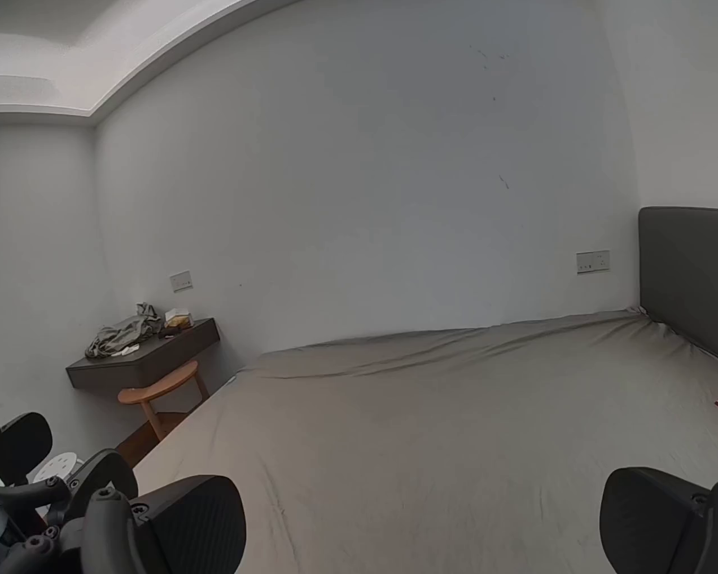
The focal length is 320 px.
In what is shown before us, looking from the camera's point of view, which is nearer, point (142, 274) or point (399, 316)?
point (399, 316)

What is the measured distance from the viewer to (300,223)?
1.528 m

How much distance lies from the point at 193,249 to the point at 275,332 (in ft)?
2.245

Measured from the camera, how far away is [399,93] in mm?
1294

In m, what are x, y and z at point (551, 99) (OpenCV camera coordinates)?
(0.815, -0.890, 1.125)

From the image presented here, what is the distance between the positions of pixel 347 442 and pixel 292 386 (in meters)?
0.488

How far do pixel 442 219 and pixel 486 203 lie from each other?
208 millimetres

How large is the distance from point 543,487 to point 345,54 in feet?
5.865

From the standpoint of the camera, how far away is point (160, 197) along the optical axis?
1.711m

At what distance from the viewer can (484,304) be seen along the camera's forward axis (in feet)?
4.563

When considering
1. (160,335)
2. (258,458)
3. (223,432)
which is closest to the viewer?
(258,458)

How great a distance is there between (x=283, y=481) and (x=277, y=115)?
1.530 m

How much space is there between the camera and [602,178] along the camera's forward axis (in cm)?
113.2

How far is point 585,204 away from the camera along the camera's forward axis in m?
1.180

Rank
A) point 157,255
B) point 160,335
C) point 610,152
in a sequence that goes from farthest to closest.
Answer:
point 157,255
point 160,335
point 610,152

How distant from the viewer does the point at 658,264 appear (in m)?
0.952

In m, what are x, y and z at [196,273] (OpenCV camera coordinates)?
(-0.947, -0.095, 1.748)

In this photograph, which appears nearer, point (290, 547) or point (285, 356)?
point (290, 547)

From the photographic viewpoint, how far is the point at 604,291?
4.012 feet

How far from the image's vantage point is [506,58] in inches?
44.83

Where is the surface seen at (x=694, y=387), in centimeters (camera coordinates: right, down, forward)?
(94.4, 26.3, 53.0)

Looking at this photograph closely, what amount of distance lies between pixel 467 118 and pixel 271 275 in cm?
119.2

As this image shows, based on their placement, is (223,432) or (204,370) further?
(204,370)
